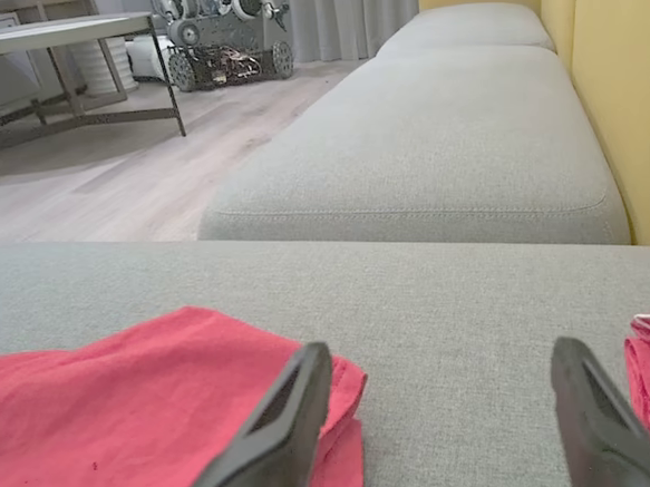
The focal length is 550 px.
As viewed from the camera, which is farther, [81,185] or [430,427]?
[81,185]

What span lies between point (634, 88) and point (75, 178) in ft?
6.35

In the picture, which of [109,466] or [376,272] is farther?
[376,272]

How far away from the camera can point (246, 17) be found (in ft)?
11.38

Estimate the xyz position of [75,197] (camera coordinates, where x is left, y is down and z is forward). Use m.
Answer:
(0.786, -0.136, 1.969)

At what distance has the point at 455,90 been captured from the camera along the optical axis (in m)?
1.04

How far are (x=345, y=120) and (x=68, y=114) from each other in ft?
8.41

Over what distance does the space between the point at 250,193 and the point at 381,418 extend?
51.4 cm

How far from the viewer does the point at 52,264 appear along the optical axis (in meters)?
0.58

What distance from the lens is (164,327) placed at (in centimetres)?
30.7

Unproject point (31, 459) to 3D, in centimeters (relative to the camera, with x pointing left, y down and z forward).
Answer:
(13.2, 9.9, 26.6)

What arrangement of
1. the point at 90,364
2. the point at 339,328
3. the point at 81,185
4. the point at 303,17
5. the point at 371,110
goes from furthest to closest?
the point at 303,17 → the point at 81,185 → the point at 371,110 → the point at 339,328 → the point at 90,364

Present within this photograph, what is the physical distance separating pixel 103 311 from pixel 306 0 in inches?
145.89

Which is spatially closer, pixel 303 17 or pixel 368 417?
pixel 368 417

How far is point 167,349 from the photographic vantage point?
28.6cm

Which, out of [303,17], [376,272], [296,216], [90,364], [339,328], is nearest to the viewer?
[90,364]

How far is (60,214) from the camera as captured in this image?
1849mm

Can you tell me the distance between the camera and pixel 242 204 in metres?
0.75

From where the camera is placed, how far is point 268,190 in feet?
2.47

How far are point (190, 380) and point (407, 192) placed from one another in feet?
1.50

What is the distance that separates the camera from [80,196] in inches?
78.04

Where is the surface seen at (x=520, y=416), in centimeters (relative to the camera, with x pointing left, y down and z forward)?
(-10.2, 9.1, 27.0)

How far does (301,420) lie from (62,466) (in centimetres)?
21.6
